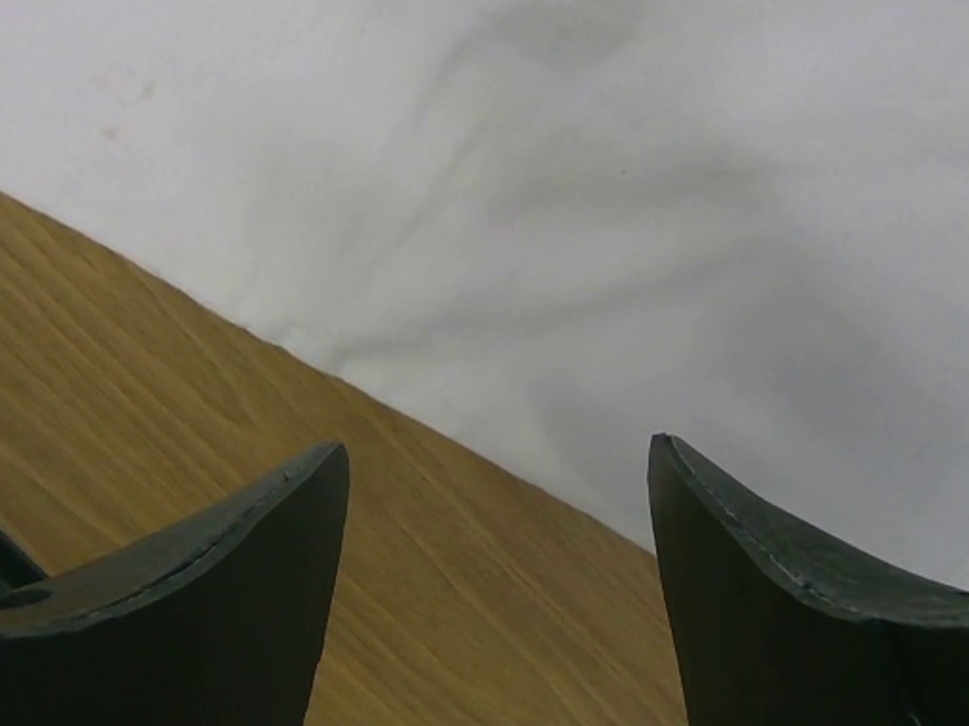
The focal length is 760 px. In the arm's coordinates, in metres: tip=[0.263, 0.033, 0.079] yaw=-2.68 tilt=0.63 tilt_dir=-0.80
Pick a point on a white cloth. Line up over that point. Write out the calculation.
White cloth: at (754, 180)
Spot straight below the gripper: (545, 378)
Offset right in the image: about 0.049 m
Offset up in the image: about 0.051 m
Image right, in the arm's axes = (cos(yaw), sin(yaw)) = (cos(-2.68), sin(-2.68)) = (-0.895, -0.445)
Image up, in the arm's axes = (-sin(yaw), cos(yaw)) = (0.445, -0.895)
Move = offset right * image right + offset up * image up = 0.049 * (-0.895, -0.445) + 0.051 * (0.445, -0.895) = (-0.021, -0.067) m
Goal = tip + move = (0.263, 0.033) + (-0.021, -0.067) = (0.242, -0.034) m
Length of the move = sqrt((-0.021)^2 + (-0.067)^2) = 0.070 m
Lined up to begin with (within 0.02 m)? 0.070 >= 0.02, so no
